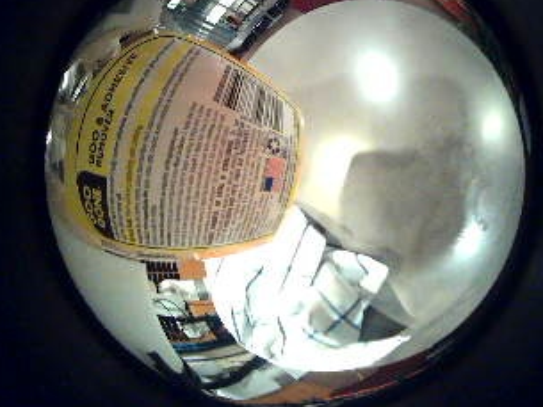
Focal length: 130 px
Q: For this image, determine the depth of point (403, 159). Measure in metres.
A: It's 0.083 m away.
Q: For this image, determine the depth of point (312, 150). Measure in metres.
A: It's 0.165 m away.
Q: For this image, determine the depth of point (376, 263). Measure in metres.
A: It's 0.100 m away.
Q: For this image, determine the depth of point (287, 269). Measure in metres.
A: It's 0.156 m away.
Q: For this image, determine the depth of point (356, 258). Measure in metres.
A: It's 0.118 m away.
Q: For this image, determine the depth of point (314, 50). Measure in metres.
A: It's 0.130 m away.
